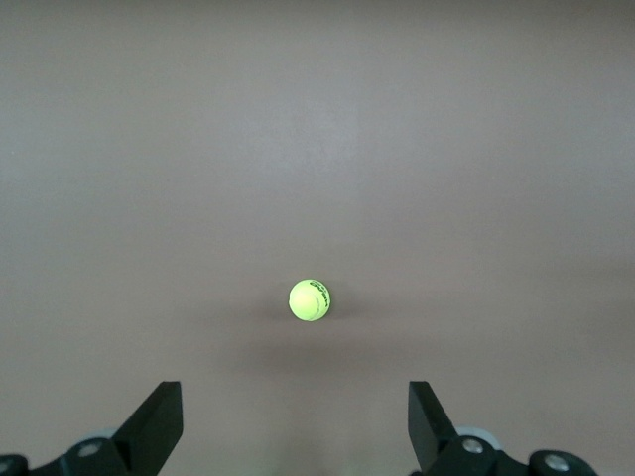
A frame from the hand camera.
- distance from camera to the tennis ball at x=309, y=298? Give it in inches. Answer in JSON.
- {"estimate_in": 23.7}
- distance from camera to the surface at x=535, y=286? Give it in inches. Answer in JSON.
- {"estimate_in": 25.5}
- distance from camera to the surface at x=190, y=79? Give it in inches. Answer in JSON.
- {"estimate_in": 24.5}
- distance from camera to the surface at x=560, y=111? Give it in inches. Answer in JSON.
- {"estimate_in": 24.3}
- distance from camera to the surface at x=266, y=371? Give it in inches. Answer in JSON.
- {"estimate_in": 26.4}
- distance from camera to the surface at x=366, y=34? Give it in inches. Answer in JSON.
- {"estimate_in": 24.1}
